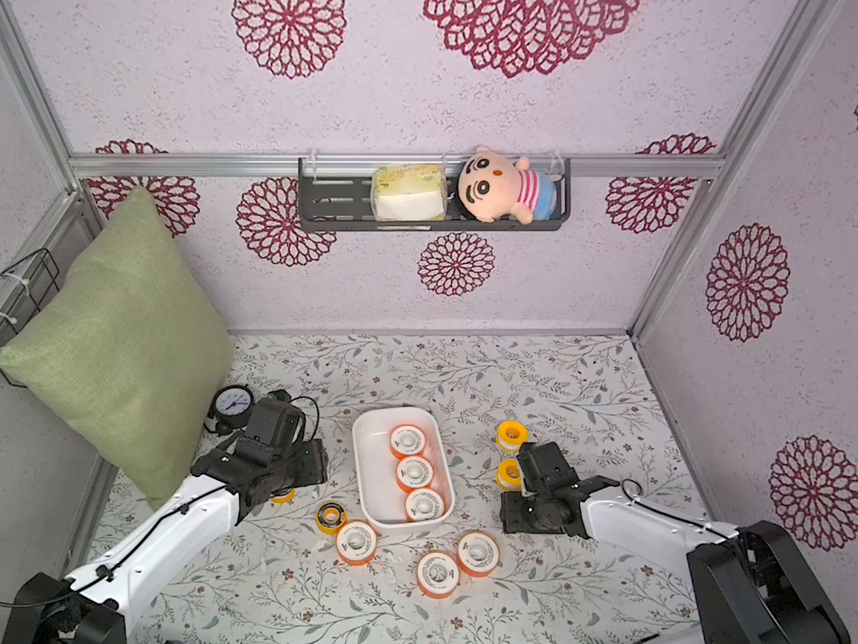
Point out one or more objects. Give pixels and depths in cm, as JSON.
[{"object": "orange white tape roll bottom", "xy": [437, 574], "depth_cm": 87.9}, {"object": "plush doll striped shirt", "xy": [500, 189], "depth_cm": 86.3}, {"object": "yellow green sponge pack", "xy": [402, 193], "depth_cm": 92.3}, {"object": "orange white tape roll", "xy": [478, 552], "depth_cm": 90.3}, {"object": "green square pillow", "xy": [134, 377], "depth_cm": 81.7}, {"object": "black pressure gauge", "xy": [233, 406], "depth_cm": 107.4}]
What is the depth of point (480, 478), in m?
0.997
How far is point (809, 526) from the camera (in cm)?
80.7
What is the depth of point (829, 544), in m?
0.770
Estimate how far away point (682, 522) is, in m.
0.534
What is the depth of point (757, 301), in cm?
91.3
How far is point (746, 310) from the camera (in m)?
0.943
